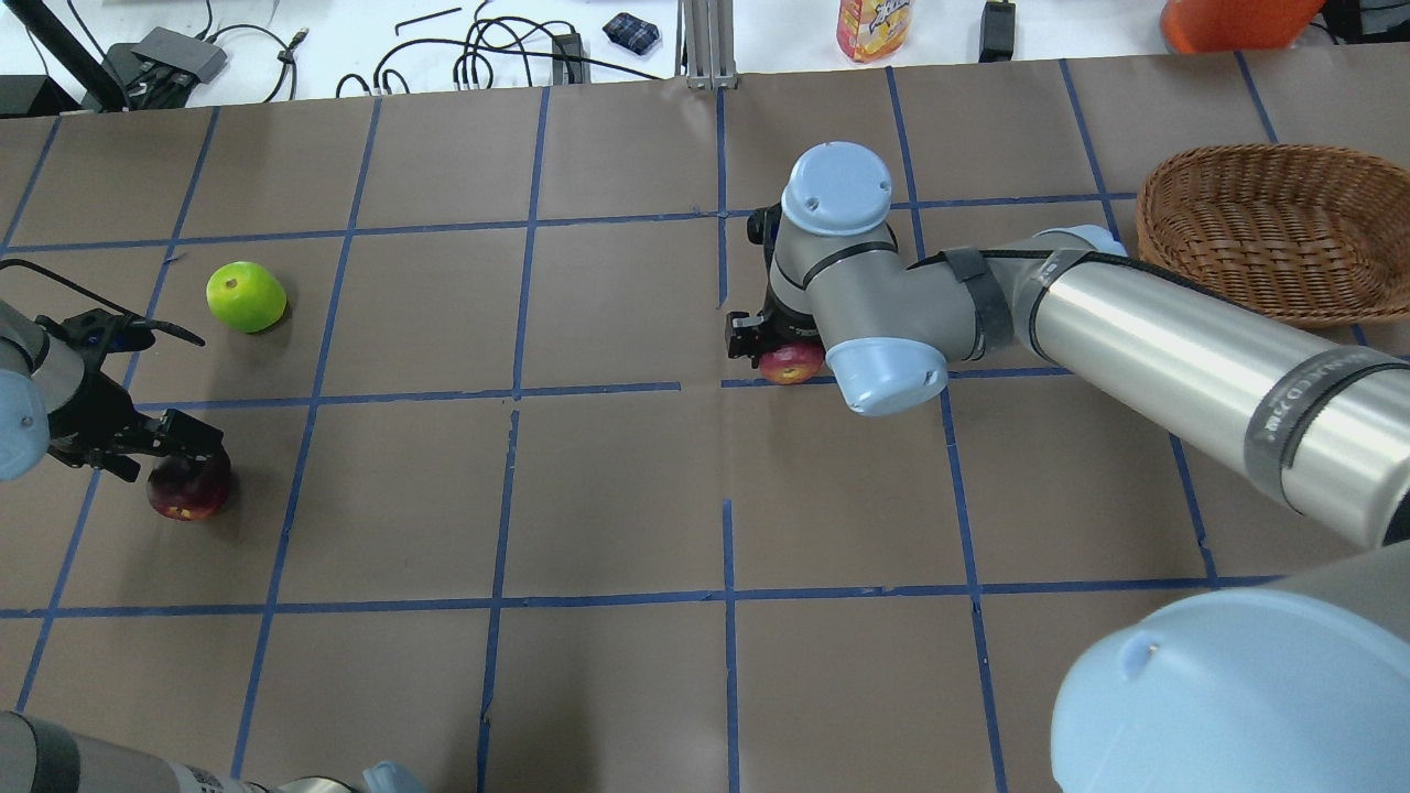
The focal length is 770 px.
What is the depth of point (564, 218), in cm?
99.2
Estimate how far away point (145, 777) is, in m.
0.372
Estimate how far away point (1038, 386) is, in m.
0.864
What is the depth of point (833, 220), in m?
0.542
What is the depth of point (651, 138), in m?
1.041
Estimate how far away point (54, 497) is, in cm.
87.2
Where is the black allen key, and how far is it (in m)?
(446, 12), 1.285 m
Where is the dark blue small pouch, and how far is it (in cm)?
(637, 34), 120.6 cm
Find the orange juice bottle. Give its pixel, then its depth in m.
(866, 30), 1.163 m
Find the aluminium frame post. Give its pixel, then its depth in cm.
(709, 24), 97.6 cm
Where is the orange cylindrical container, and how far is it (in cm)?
(1189, 25), 110.5 cm
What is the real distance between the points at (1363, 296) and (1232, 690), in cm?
92.5
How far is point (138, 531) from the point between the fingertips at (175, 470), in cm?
9.6
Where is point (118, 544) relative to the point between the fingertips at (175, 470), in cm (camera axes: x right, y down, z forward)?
-7.7, 8.3, 2.0
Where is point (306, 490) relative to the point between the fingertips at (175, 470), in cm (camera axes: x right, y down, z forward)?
12.1, 2.6, 3.8
